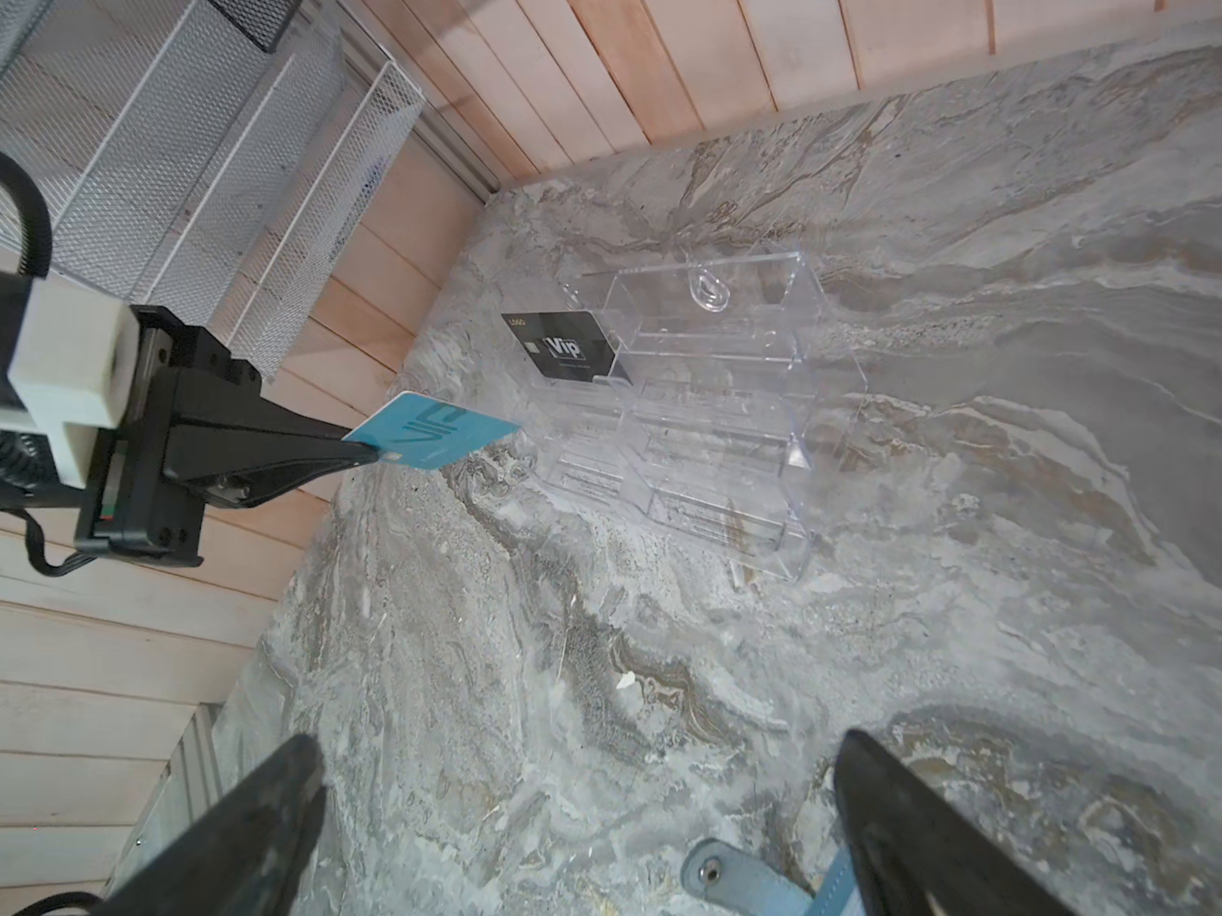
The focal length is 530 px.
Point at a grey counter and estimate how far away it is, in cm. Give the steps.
Position in the image: (672, 652)
Opposite edges: (789, 119), (789, 873)
Size in pixels = 873 − 119 = 754 px
Actual size ≈ 42.2 cm
Depth = focal length × actual size / size in pixels = 530 × 42.2 / 754 = 29.7 cm
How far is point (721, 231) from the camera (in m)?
0.38
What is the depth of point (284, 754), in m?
0.08
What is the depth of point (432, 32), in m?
0.55
